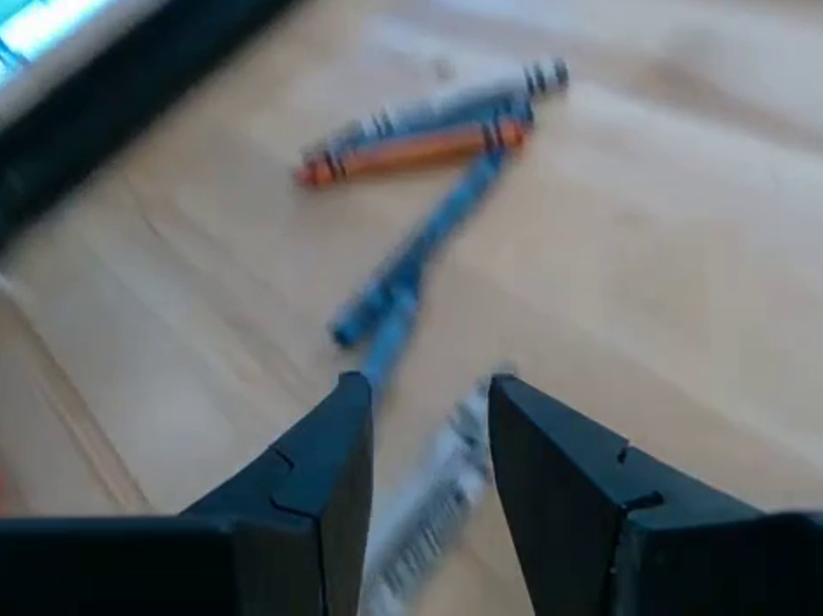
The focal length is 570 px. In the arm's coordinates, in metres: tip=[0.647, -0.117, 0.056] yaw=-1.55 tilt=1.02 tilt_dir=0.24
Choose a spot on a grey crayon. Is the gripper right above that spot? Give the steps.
Grey crayon: at (432, 492)
Spot straight below the gripper: (486, 472)
Gap right in the image ≈ -0.014 m
Gap up in the image ≈ -0.004 m
Image right, in the arm's axes = (cos(yaw), sin(yaw)) = (cos(-1.55), sin(-1.55)) = (0.021, -1.000)
Image up, in the arm's axes = (-sin(yaw), cos(yaw)) = (1.000, 0.021)
Move = gap right × image right + gap up × image up = -0.014 × (0.021, -1.000) + (-0.004) × (1.000, 0.021) = (-0.004, 0.014) m
Target = tip + move = (0.647, -0.117) + (-0.004, 0.014) = (0.643, -0.103) m
Length of the move = √((-0.004)² + 0.014²) = 0.015 m
Lined up (within 0.02 m)? 0.015 < 0.02, so yes
